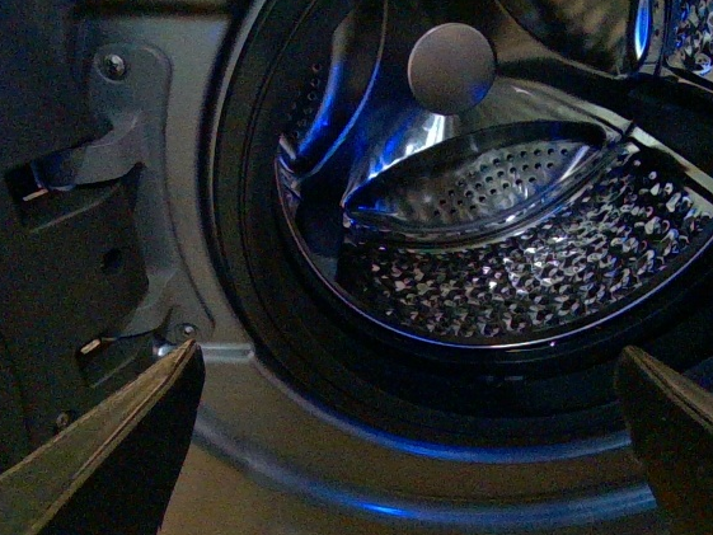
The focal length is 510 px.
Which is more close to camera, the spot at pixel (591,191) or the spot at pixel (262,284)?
spot at pixel (262,284)
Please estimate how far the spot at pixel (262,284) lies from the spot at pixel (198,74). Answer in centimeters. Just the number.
11.3
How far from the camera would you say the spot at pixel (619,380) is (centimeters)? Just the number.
9.7
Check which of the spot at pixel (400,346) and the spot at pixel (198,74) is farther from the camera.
spot at pixel (400,346)
